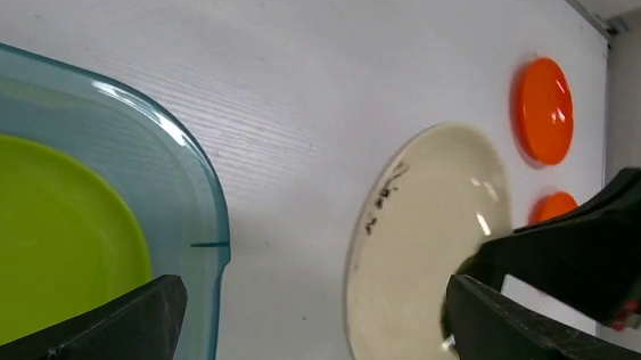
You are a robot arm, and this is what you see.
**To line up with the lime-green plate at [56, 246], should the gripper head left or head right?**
left

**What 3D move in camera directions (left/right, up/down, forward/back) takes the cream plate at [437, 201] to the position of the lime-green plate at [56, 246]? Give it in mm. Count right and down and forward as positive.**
(-211, +25, -7)

